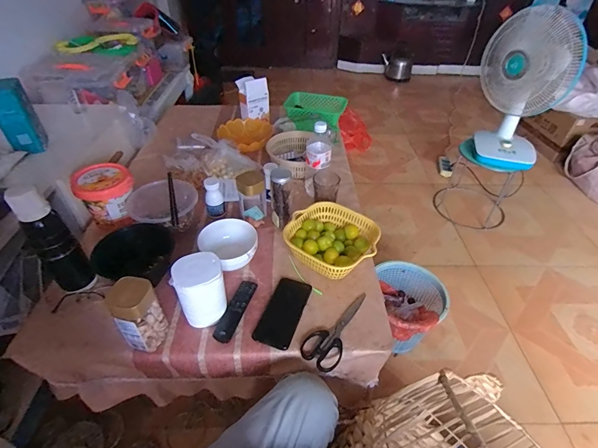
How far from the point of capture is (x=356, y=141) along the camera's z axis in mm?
2009

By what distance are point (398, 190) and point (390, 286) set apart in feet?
2.36

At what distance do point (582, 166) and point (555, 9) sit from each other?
0.95 metres

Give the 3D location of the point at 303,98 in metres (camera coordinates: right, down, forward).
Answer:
(0.019, -0.531, 1.428)

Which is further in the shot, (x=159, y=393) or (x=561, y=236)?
(x=561, y=236)

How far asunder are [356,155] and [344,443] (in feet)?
5.27

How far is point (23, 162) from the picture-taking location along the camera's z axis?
91.9 cm

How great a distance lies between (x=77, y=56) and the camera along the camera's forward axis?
1314 millimetres

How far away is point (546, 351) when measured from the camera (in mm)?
1120

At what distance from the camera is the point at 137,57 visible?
141.4 centimetres

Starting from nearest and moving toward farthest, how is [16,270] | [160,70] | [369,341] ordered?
[369,341], [16,270], [160,70]

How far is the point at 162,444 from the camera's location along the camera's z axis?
90.3cm

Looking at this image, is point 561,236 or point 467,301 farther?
point 561,236

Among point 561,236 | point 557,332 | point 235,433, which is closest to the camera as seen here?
point 235,433

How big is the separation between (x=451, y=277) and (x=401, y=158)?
2.790 feet

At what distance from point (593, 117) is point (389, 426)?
216.4 centimetres

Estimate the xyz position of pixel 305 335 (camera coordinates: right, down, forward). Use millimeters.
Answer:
(13, 220, 663)

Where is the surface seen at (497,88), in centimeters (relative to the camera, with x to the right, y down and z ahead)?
(74.3, -50.5, 125.6)

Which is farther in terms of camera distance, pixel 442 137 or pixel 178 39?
pixel 442 137

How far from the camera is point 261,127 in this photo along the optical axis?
126.6cm

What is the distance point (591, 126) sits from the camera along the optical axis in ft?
6.00

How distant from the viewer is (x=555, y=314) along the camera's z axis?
3.976ft

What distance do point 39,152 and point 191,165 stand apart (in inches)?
16.79
